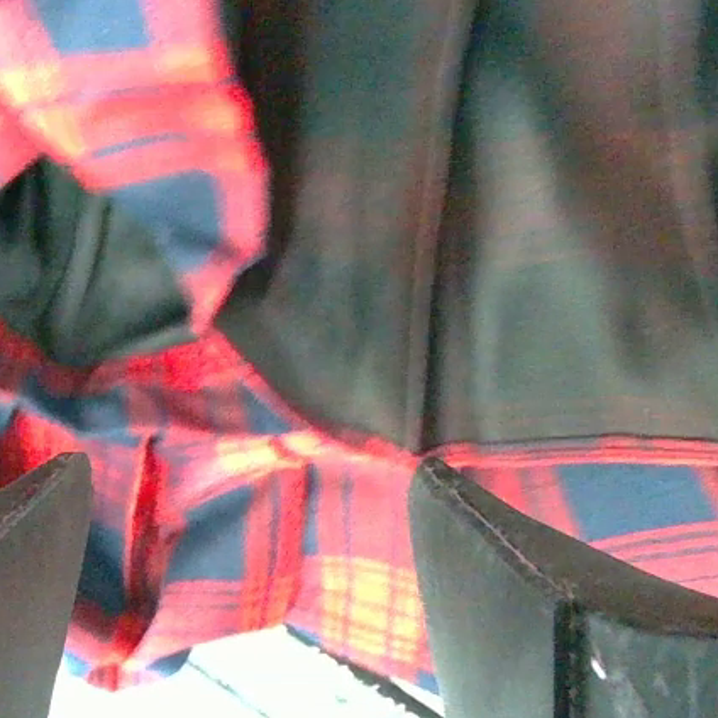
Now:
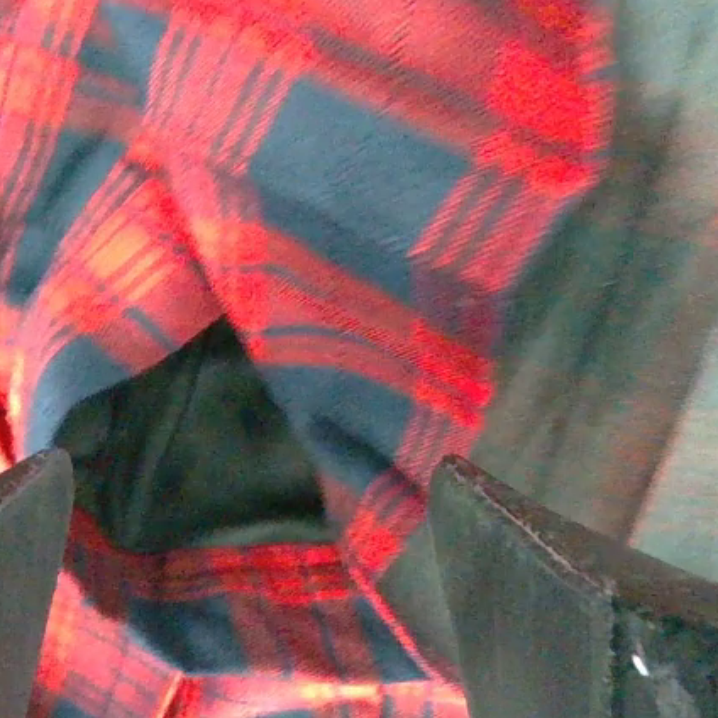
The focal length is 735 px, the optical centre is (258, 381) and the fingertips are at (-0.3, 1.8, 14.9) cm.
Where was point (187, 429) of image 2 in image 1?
[105, 266]
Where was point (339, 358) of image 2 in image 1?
[156, 167]
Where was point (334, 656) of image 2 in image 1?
[213, 419]
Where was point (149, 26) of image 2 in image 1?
out of view
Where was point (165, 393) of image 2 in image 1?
[78, 238]
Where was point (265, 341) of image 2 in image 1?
[88, 167]
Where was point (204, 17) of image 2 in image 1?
out of view
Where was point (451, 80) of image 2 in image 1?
out of view
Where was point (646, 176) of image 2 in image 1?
out of view
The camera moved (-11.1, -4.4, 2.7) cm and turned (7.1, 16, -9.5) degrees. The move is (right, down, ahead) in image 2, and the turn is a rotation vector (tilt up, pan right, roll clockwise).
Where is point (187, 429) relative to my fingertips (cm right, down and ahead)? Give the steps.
Same point in image 1: (105, 266)
Lens distortion: small
Without the rotation = (105, 266) rotated by (-7.1, -16, 9.5) degrees = (-108, 308)
Shift in x = -108 − 187 = -295 px
Pixels from centre = -108 − 258 = -366 px
Depth = (focal length × move right − pixels from centre × move ahead) ÷ shift = (735 × (-11.1) − (-366) × 2.7) ÷ (-295) = (-8158.5 − (-988.2)) ÷ (-295) = -7170.3 ÷ (-295) = 24.3 cm
Right of the camera = (x − centre x) × depth ÷ focal length = (187 − 258) × 24.3 ÷ 735 = -2.3 cm
Down from the camera = (y − centre y) × depth ÷ focal length = (429 − 381) × 24.3 ÷ 735 = 1.6 cm
Offset = (right, down, depth) − fingertips = (-2.3, 1.6, 24.3) − (-0.3, 1.8, 14.9) = (-2.0, -0.2, 9.4) cm
Between the fingers? no
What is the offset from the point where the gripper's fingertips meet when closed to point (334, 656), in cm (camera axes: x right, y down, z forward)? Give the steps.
Same point in image 1: (213, 419)
Lens distortion: small
Without the rotation = (213, 419) rotated by (-7.1, -16, 9.5) degrees = (-18, 490)
Shift in x = -18 − 334 = -352 px
Pixels from centre = -18 − 258 = -276 px
Depth = (focal length × move right − pixels from centre × move ahead) ÷ shift = (735 × (-11.1) − (-276) × 2.7) ÷ (-352) = (-8158.5 − (-745.2)) ÷ (-352) = -7413.3 ÷ (-352) = 21.1 cm
Right of the camera = (x − centre x) × depth ÷ focal length = (334 − 258) × 21.1 ÷ 735 = 2.2 cm
Down from the camera = (y − centre y) × depth ÷ focal length = (656 − 381) × 21.1 ÷ 735 = 7.9 cm
Offset = (right, down, depth) − fingertips = (2.2, 7.9, 21.1) − (-0.3, 1.8, 14.9) = (2.5, 6.1, 6.2) cm
Between the fingers? no
